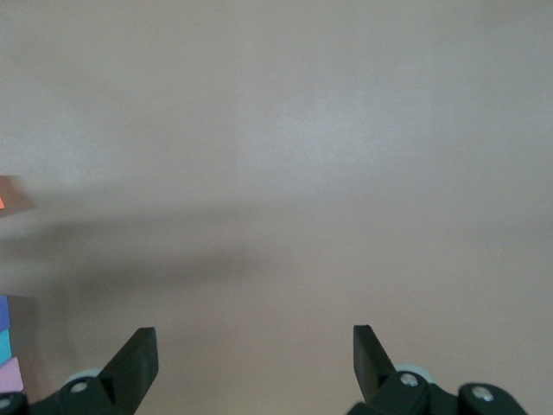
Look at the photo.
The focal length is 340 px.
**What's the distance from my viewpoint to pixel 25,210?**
58.1cm

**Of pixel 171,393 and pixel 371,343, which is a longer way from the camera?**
pixel 171,393

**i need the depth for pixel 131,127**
56.4cm

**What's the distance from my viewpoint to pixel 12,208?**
58.1cm

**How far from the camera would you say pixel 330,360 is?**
62.6cm

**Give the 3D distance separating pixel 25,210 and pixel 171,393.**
42.7cm

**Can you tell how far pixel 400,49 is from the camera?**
55.1cm

